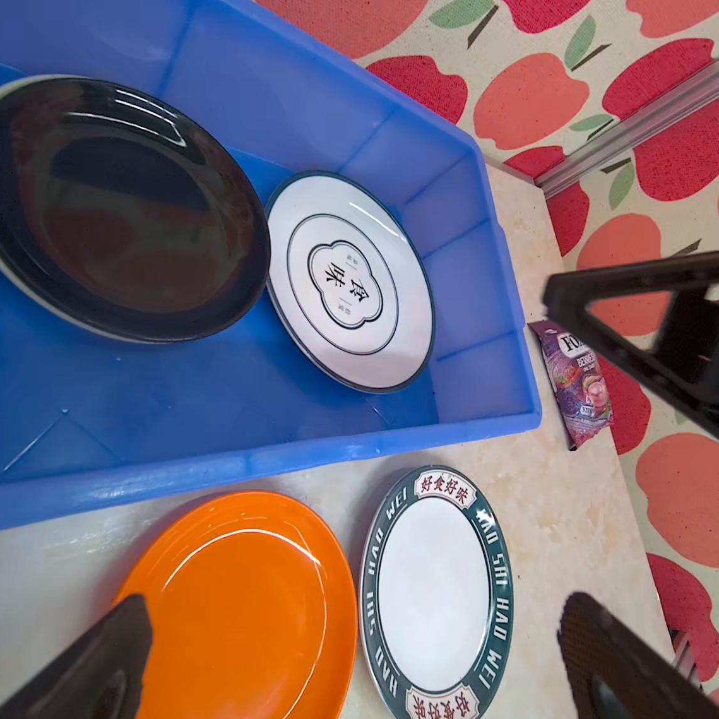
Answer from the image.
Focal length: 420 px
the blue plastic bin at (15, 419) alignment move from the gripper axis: left: 16.1 cm / down: 2.2 cm
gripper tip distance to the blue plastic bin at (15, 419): 19.6 cm
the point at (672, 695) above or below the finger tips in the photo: below
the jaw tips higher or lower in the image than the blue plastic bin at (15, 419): lower
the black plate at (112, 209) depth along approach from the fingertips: 18.6 cm
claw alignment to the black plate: left: 13.2 cm / up: 5.7 cm
